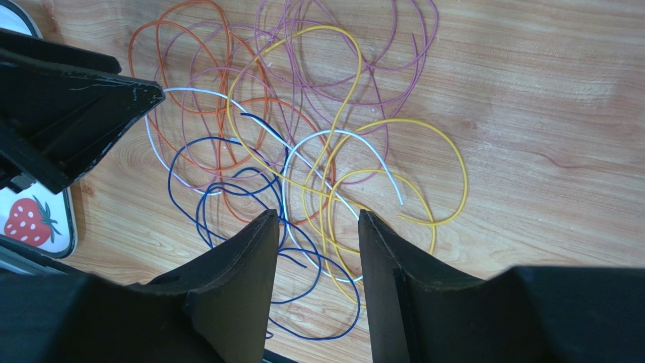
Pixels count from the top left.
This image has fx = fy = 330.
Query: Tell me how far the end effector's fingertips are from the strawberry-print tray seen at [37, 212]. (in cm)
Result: 40
